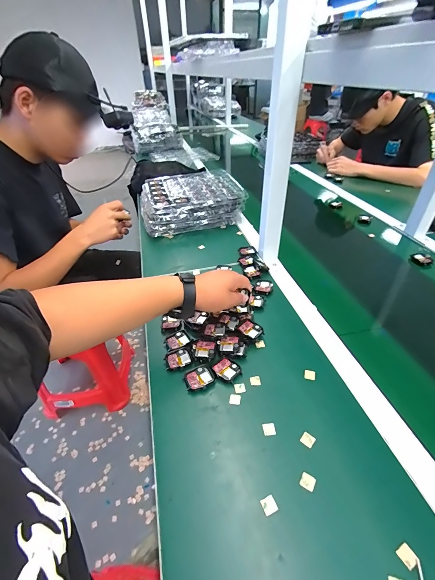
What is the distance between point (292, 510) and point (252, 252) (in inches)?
21.35

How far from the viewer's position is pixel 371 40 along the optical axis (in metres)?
0.340

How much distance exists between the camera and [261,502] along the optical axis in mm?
321

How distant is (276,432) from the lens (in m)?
0.381

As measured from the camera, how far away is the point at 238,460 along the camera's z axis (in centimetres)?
35.6

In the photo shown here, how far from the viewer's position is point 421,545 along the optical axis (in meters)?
0.288

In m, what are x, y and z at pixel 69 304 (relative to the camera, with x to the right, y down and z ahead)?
(-0.196, 0.019, 0.370)

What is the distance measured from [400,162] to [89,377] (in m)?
1.757

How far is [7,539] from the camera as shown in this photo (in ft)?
0.536

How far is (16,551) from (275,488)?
26.4 cm

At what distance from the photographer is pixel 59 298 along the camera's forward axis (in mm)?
365

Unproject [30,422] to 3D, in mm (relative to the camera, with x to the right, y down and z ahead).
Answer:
(-759, 539, 1133)

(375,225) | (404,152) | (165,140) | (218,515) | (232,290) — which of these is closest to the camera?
(218,515)

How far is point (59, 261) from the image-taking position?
2.321ft

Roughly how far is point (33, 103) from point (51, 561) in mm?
789

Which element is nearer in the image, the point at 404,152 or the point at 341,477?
the point at 341,477

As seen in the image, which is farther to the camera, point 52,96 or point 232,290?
point 52,96

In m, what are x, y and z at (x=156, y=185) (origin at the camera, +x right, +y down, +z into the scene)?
(-0.205, -0.349, 0.935)

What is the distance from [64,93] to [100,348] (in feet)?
2.799

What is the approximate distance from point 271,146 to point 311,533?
610 mm

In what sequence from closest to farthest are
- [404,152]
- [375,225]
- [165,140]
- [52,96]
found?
[52,96], [375,225], [404,152], [165,140]

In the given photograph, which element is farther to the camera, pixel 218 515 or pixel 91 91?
pixel 91 91

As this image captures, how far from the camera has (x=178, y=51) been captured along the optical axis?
1264mm
